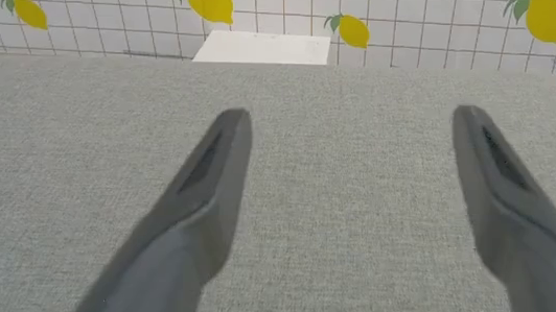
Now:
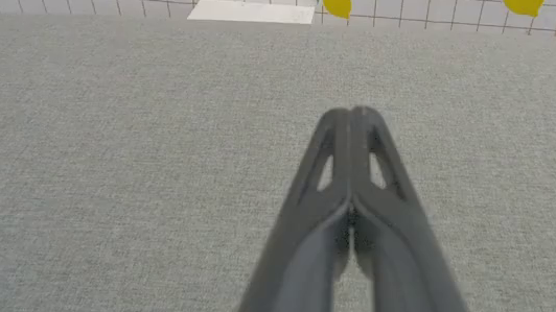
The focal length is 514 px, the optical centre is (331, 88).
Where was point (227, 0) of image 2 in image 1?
[239, 31]
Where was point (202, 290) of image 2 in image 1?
out of view
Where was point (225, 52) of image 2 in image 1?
[250, 105]
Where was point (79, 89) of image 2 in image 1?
[87, 153]
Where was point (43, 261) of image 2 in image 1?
out of view
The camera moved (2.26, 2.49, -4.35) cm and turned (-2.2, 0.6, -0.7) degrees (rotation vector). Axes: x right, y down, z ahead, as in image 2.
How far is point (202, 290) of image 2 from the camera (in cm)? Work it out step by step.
Same point in image 1: out of view, so can't triangulate
Depth by eye ≈ 22.2 cm
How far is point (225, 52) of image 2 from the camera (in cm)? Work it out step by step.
Same point in image 1: (250, 105)
Lens distortion: small
Corrected for the turn = (250, 105) rotated by (2.2, -0.6, 0.7) degrees = (244, 84)
Parallax in y = 84 - 52 = 32 px
Pixels from centre = 84 - 88 = -4 px
Depth = (focal length * move down - pixels from centre * move ahead) / parallax = (514 * 2.49 - (-4) * (-4.35)) / 32 = (1279.86 - 17.4) / 32 = 1262.46 / 32 = 39.5 cm
